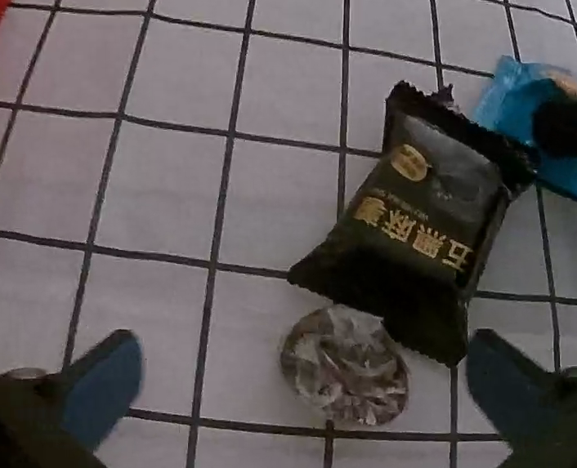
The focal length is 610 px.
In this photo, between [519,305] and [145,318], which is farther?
[519,305]

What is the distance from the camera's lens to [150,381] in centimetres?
16.4

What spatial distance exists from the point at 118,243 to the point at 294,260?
53 mm

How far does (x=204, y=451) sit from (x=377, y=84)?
14.1 cm

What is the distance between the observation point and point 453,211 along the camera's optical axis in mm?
172

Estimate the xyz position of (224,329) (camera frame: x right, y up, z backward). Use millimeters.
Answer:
(-18, -27, -174)

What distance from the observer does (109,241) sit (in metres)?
0.178

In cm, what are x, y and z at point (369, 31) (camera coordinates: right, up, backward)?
(3.2, 7.9, -22.9)

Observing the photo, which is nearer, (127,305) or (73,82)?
(127,305)

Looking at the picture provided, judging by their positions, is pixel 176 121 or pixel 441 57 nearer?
pixel 176 121

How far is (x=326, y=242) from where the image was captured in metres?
0.175

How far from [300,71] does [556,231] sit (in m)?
0.110

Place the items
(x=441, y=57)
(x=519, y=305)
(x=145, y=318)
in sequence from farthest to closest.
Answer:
(x=441, y=57) > (x=519, y=305) > (x=145, y=318)

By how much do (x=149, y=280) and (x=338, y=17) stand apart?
0.128m

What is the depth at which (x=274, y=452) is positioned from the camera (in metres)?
0.162

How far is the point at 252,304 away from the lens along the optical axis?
0.178 m

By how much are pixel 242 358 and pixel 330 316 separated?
0.035 m

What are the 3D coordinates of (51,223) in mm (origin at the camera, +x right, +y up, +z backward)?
(-72, 3, -177)

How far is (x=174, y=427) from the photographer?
16.0 cm

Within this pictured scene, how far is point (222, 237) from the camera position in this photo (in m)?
0.185

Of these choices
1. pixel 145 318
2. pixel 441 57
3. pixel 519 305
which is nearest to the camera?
pixel 145 318

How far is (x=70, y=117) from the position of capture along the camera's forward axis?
192 millimetres

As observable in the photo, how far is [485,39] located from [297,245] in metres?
0.127
